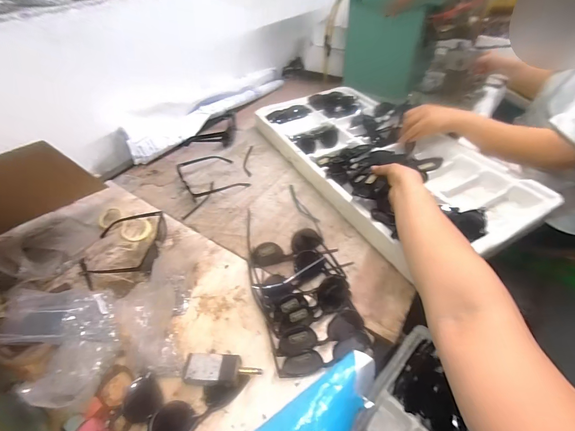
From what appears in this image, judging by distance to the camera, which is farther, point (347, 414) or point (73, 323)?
point (73, 323)

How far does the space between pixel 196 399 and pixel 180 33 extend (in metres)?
0.958

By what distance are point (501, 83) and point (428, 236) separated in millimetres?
1201

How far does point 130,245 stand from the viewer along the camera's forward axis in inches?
23.06

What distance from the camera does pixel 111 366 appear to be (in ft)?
1.393

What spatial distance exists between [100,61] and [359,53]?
796 millimetres

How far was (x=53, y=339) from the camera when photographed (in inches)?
17.13

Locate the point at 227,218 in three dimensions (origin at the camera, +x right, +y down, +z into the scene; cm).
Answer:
(-13.6, 0.8, 64.5)

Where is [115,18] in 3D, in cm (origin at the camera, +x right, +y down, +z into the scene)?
(-42.4, -48.8, 70.9)

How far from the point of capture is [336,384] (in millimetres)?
363

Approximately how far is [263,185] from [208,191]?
0.456ft

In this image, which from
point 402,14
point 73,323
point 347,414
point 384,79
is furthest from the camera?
point 384,79

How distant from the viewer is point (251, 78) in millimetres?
1140

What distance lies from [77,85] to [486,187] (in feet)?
3.361

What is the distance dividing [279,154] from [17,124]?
60.1 cm

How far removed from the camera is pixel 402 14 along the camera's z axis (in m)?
0.831

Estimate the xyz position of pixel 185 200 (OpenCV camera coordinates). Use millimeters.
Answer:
(-247, -36, 696)

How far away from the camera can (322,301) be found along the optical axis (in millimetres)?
449

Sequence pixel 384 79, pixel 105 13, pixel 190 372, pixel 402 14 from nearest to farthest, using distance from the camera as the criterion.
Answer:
pixel 190 372 → pixel 105 13 → pixel 402 14 → pixel 384 79

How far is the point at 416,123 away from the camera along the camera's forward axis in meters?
0.702

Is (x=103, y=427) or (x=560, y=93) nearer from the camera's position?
(x=103, y=427)

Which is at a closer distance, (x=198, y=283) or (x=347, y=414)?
(x=347, y=414)

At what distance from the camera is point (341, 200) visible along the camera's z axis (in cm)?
60.9
